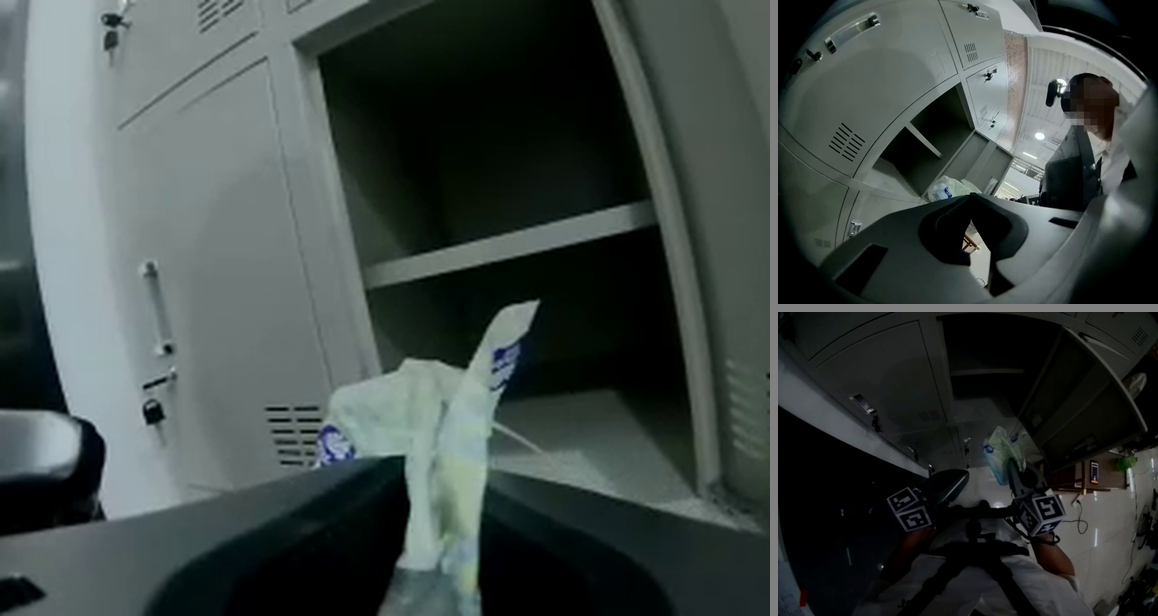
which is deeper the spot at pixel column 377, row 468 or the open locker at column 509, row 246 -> the open locker at column 509, row 246
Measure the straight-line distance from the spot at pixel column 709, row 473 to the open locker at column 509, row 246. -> 22.7 centimeters
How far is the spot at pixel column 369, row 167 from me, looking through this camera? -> 49.1 centimeters
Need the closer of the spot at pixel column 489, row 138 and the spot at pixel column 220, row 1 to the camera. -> the spot at pixel column 220, row 1
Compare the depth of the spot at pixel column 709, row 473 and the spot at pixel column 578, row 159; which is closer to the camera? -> the spot at pixel column 709, row 473
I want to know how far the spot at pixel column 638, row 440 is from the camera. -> 35.5 centimeters
